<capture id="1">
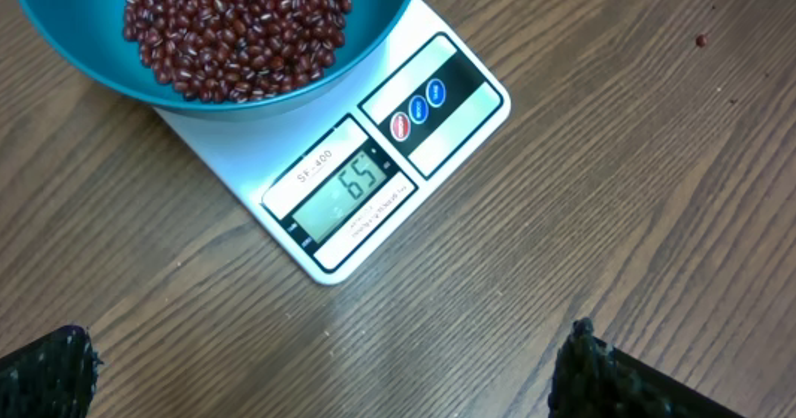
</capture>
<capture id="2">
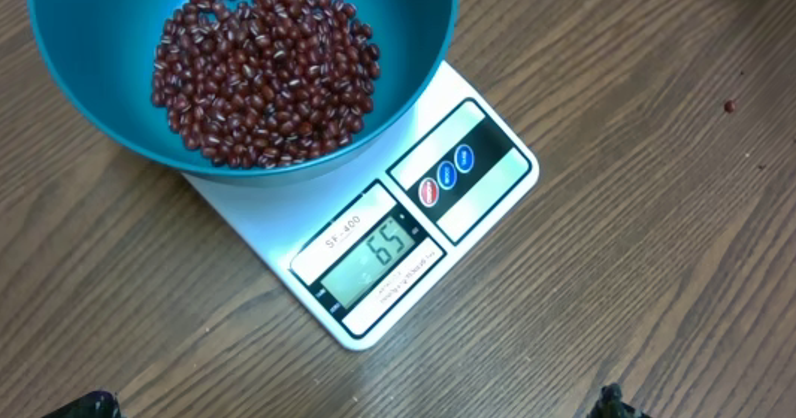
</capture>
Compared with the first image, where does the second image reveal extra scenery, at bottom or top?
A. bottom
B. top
B.
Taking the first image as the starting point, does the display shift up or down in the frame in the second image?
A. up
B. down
B.
